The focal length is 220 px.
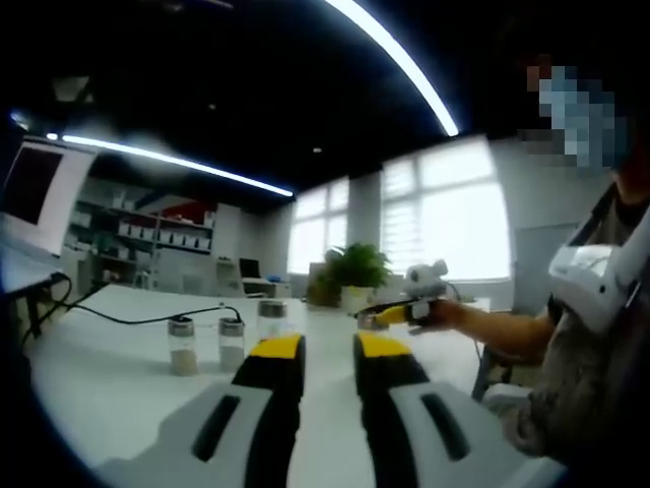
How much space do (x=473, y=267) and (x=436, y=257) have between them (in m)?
0.498

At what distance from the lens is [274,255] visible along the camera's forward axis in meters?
5.097

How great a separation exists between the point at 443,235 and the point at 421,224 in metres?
0.334

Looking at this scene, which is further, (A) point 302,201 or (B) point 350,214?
(A) point 302,201

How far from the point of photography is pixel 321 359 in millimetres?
403

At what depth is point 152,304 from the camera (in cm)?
56.5

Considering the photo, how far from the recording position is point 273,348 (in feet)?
0.310

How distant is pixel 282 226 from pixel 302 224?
0.765m

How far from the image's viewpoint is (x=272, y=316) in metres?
0.354

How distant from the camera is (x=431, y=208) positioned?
2460mm

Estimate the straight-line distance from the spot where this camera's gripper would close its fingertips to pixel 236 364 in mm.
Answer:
279

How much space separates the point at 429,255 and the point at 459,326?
227.2cm

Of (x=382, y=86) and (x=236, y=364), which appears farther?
(x=382, y=86)

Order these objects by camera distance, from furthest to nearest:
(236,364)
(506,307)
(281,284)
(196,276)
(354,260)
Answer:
1. (281,284)
2. (506,307)
3. (196,276)
4. (354,260)
5. (236,364)

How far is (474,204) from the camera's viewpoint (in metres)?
2.024

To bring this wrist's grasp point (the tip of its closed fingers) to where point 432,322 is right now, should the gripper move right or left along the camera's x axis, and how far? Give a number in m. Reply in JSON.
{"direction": "right", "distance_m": 0.205}

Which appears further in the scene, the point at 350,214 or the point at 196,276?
the point at 350,214

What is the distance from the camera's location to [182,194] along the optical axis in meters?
4.250

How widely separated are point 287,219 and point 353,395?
481.8 cm

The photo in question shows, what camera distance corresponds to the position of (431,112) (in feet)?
6.894

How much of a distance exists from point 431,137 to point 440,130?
0.189m

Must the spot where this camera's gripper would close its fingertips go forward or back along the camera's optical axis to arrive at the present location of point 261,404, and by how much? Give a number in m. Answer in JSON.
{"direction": "back", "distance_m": 0.072}

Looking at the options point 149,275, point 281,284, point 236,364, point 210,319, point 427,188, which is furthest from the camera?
point 281,284

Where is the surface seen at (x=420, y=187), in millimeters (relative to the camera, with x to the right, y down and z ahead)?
(1233, -728, 2600)

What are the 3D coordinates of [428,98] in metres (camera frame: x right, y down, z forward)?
(0.941, -1.365, 1.514)

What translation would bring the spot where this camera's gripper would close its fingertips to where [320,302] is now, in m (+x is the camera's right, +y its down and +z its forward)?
(-0.048, 0.299, 1.066)

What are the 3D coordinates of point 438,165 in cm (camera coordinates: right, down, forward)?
(145.4, -102.0, 243.2)
